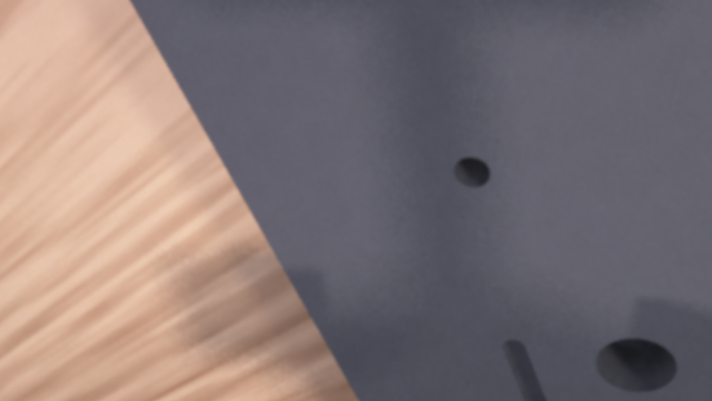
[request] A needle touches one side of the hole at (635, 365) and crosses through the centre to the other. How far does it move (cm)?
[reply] 1.6 centimetres.
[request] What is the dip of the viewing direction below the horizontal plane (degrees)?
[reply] 49 degrees.
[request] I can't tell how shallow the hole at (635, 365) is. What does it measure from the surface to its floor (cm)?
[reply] 1.2 centimetres.
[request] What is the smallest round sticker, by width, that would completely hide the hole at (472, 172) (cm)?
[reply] 0.7 centimetres.
